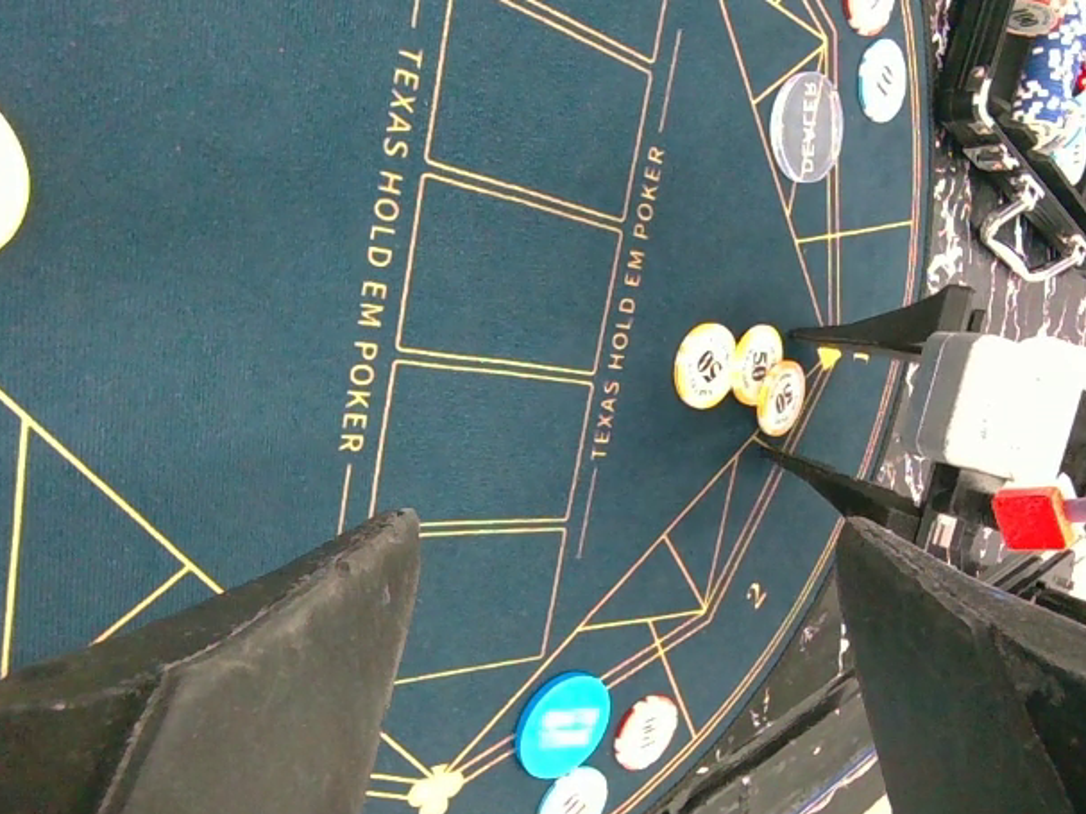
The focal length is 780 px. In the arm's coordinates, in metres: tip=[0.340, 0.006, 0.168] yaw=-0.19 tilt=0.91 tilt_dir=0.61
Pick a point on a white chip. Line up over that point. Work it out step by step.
White chip: at (646, 734)
Going straight down, the gripper lands at: (334, 400)
Offset right in the image ~ 0.139 m
Offset up in the image ~ -0.195 m
Image right, in the arm's axes = (cos(yaw), sin(yaw)) = (cos(-0.19), sin(-0.19)) = (0.982, -0.189)
Image up, in the arm's axes = (-sin(yaw), cos(yaw)) = (0.189, 0.982)
Move = offset right * image right + offset up * image up = 0.139 * (0.982, -0.189) + (-0.195) * (0.189, 0.982) = (0.100, -0.218) m
Goal = tip + move = (0.340, 0.006) + (0.100, -0.218) = (0.440, -0.212) m
Length of the move = sqrt(0.100**2 + (-0.218)**2) = 0.240 m
Lined up already (within 0.02 m)? 0.240 >= 0.02, so no
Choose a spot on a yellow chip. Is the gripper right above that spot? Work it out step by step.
Yellow chip: at (757, 353)
Going straight down, the gripper lands at: (334, 400)
Offset right in the image ~ 0.206 m
Offset up in the image ~ -0.005 m (as if seen from straight overhead; perspective puts the point's pixel above the landing spot)
Image right, in the arm's axes = (cos(yaw), sin(yaw)) = (cos(-0.19), sin(-0.19)) = (0.982, -0.189)
Image up, in the arm's axes = (-sin(yaw), cos(yaw)) = (0.189, 0.982)
Move = offset right * image right + offset up * image up = 0.206 * (0.982, -0.189) + (-0.005) * (0.189, 0.982) = (0.201, -0.044) m
Goal = tip + move = (0.340, 0.006) + (0.201, -0.044) = (0.541, -0.038) m
Length of the move = sqrt(0.201**2 + (-0.044)**2) = 0.206 m
Lined up (within 0.02 m)? 0.206 >= 0.02, so no
